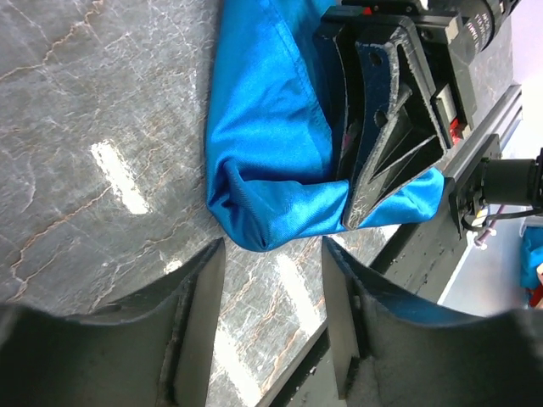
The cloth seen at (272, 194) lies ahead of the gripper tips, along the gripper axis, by 3 centimetres.
